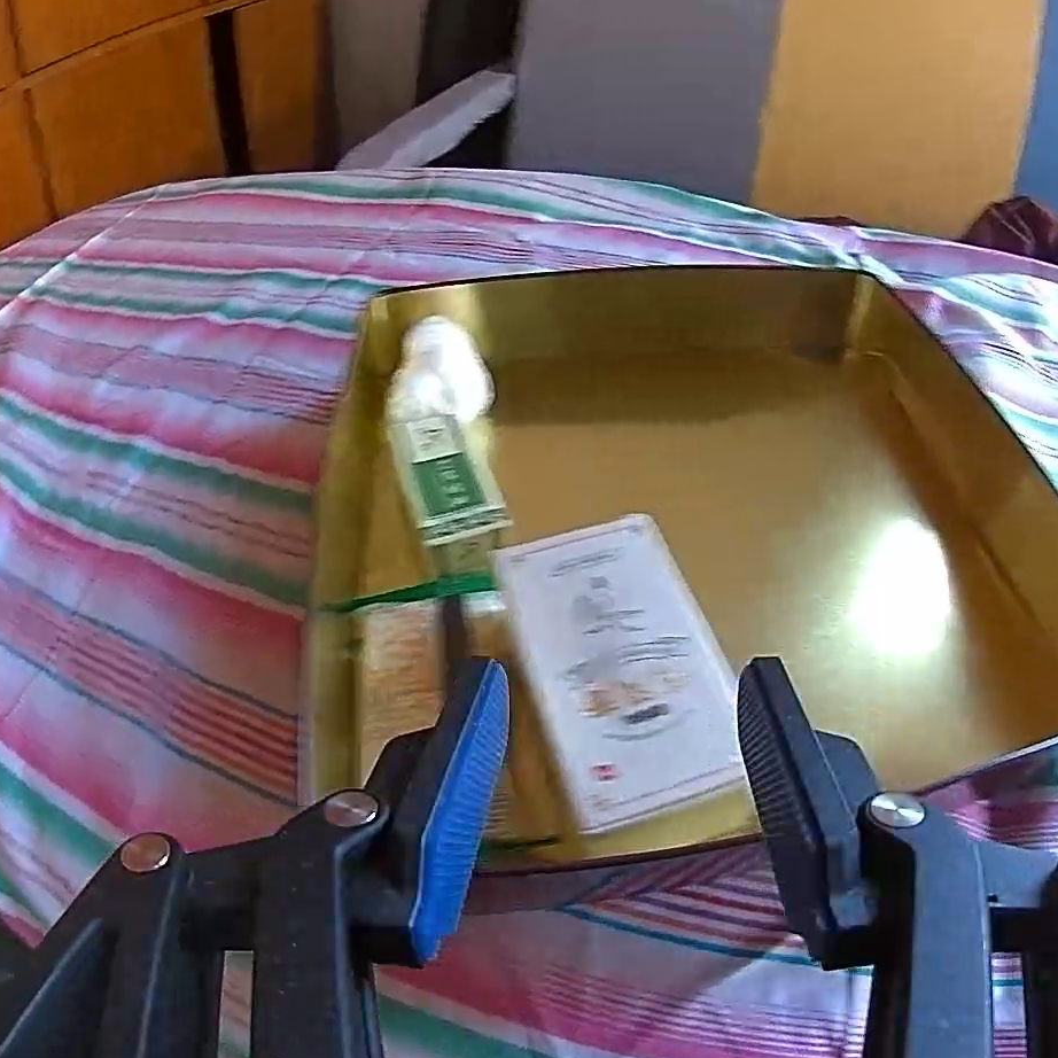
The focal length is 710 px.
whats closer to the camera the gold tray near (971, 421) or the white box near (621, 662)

The white box.

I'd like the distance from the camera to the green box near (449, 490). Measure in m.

About 0.262 m.

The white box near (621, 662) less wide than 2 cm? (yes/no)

No.

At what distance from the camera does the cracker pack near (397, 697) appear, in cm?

About 20.7 cm.

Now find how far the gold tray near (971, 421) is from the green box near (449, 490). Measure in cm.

About 23.3 cm.

